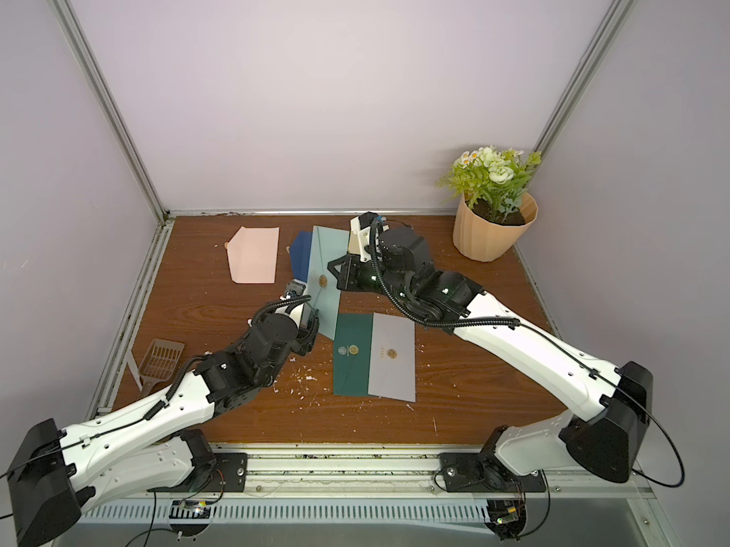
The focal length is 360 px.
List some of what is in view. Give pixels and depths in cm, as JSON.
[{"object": "pink envelope", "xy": [253, 252], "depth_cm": 112.9}, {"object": "ribbed terracotta plant pot", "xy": [479, 238], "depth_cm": 100.9}, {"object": "green plant white flowers", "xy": [493, 178], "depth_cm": 89.9}]
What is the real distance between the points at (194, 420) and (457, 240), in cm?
89.0
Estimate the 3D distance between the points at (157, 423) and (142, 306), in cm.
63.9
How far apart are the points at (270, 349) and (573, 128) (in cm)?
96.5
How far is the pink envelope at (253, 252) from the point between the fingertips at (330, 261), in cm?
45.7
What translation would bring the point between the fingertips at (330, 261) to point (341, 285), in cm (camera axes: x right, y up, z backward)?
1.5, -3.8, 9.3
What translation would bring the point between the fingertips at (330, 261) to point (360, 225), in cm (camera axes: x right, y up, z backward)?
5.1, 6.9, 6.0
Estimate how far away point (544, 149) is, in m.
1.035
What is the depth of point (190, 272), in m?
1.091
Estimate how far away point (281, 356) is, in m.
0.567
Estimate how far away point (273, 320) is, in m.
0.571
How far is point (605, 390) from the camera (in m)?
0.412
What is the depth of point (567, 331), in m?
1.011
